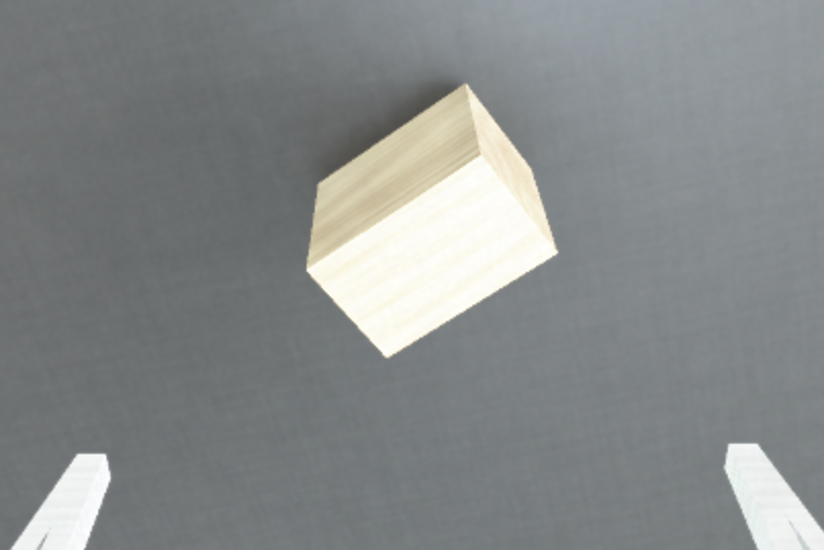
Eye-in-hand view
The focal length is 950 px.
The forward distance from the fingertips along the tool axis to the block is 47 millimeters.
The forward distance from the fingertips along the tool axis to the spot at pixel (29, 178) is 82 millimeters.
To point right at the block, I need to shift 3 millimeters to the right and 13 millimeters up.
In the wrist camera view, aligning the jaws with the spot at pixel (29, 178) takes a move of 85 millimeters to the left and 5 millimeters up.
